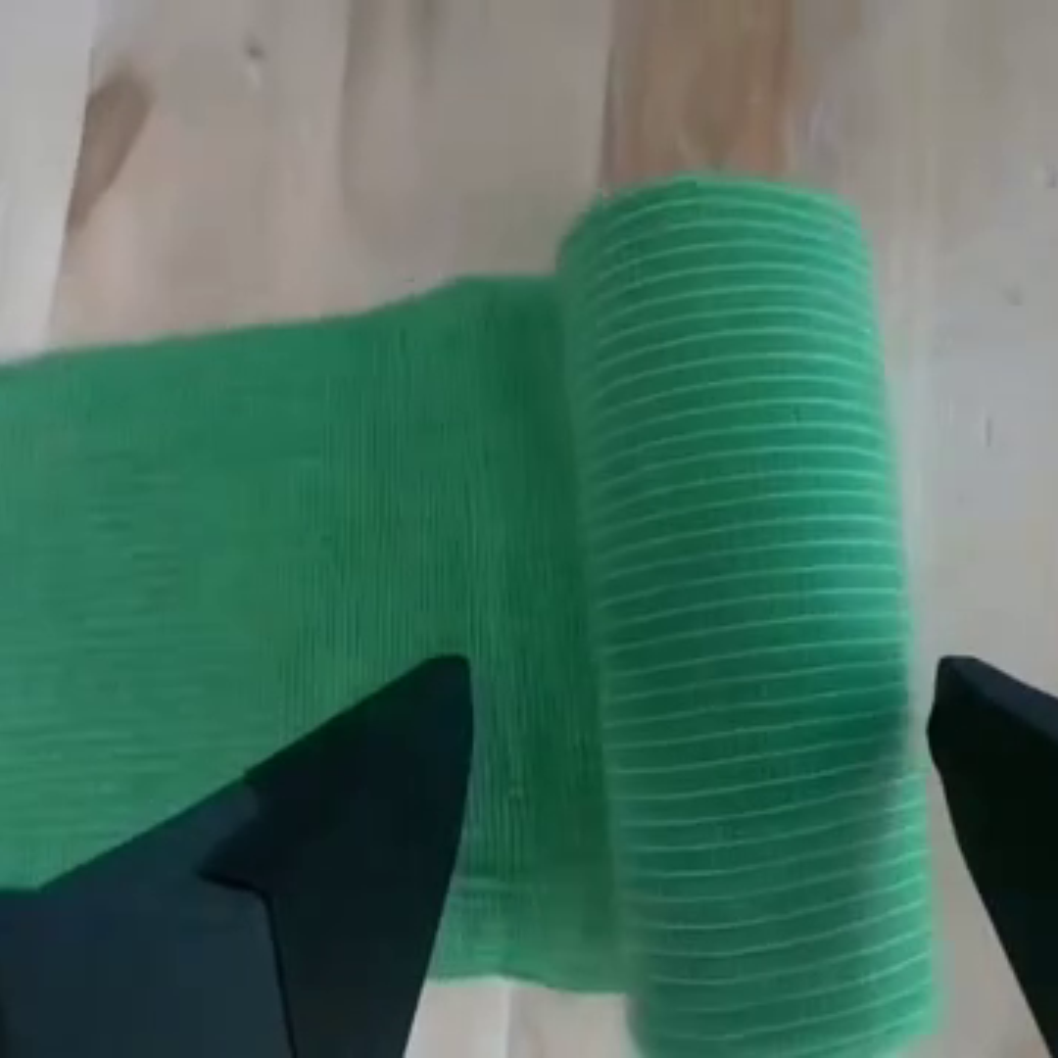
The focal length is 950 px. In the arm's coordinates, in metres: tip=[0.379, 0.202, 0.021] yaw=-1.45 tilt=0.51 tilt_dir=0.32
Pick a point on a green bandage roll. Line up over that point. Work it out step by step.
Green bandage roll: at (747, 559)
Going straight down, the gripper lands at: (710, 693)
Offset right in the picture ≈ 0.004 m
Offset up in the picture ≈ 0.015 m
Picture right, in the arm's axes = (cos(yaw), sin(yaw)) = (cos(-1.45), sin(-1.45)) = (0.121, -0.993)
Picture up, in the arm's axes = (-sin(yaw), cos(yaw)) = (0.993, 0.121)
Move = offset right · picture right + offset up · picture up = 0.004 · (0.121, -0.993) + 0.015 · (0.993, 0.121) = (0.015, -0.002) m
Target = tip + move = (0.379, 0.202) + (0.015, -0.002) = (0.394, 0.200) m
Length of the move = √(0.015² + (-0.002)²) = 0.015 m
Lined up before moving (within 0.02 m)? 0.015 < 0.02, so yes
